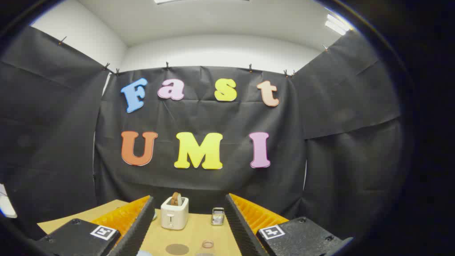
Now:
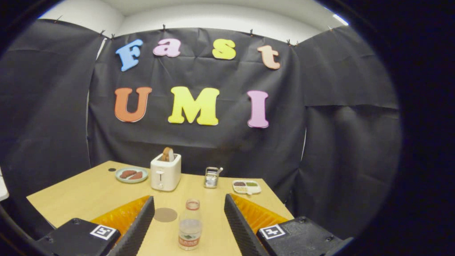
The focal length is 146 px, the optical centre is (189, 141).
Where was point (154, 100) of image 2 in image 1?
[160, 145]
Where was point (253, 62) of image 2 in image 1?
[253, 102]
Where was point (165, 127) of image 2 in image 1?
[171, 172]
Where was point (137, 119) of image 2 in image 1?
[144, 164]
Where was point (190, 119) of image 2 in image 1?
[195, 164]
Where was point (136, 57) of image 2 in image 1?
[141, 99]
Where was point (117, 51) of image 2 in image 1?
[122, 89]
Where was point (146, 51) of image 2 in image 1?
[151, 92]
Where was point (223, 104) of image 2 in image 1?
[227, 148]
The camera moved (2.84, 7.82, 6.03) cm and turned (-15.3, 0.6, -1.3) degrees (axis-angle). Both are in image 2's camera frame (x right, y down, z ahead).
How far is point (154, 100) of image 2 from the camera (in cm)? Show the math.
In image 1: (160, 145)
Lens distortion: too large to triangulate
Depth ≈ 105.2 cm
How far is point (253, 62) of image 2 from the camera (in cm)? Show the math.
In image 1: (253, 102)
Lens distortion: too large to triangulate
Depth ≈ 96.0 cm
